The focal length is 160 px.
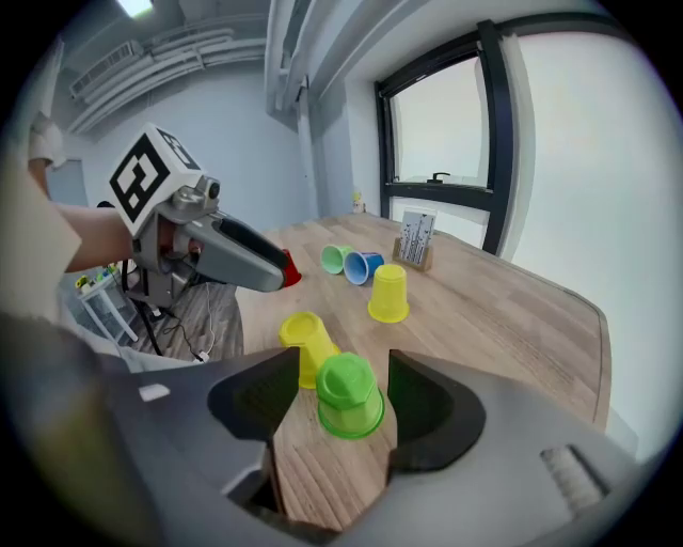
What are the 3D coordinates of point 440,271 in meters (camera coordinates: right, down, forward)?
(0.236, 0.005, 0.364)

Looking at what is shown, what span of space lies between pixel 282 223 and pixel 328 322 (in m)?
2.006

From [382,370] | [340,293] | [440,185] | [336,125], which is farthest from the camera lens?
[336,125]

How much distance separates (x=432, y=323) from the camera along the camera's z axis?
23.7 cm

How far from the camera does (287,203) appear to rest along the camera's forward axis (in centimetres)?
189.8

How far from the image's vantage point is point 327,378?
11.0 centimetres

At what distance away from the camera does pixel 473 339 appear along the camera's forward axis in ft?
0.638

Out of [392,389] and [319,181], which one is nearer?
[392,389]

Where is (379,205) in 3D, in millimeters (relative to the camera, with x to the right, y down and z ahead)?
(299, -555, 1316)

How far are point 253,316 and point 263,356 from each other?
0.269 m

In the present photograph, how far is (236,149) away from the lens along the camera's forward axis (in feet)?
4.517

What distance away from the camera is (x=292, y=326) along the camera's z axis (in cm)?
16.6

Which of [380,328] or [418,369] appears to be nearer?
[418,369]

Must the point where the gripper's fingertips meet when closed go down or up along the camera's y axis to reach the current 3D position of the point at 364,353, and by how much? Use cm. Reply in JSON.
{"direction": "down", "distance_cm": 6.3}

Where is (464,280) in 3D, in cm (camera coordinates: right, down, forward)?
(27.9, 2.4, 32.2)

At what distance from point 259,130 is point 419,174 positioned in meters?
1.845

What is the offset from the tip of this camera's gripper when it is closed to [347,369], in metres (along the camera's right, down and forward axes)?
(0.009, 0.024, 0.007)

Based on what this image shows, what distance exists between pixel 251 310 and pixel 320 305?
0.502 feet

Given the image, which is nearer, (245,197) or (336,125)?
(336,125)

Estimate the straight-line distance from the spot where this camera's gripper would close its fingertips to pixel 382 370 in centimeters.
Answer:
12.1

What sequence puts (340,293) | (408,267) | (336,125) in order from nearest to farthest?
1. (340,293)
2. (408,267)
3. (336,125)

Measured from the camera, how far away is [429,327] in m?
0.231

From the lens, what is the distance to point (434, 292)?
0.992 ft

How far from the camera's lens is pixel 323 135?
1.389m

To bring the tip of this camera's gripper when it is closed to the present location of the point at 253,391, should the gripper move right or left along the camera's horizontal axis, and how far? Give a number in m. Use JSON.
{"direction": "left", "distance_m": 0.027}

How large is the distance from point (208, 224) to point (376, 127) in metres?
1.439

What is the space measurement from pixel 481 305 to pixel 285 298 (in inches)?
15.80
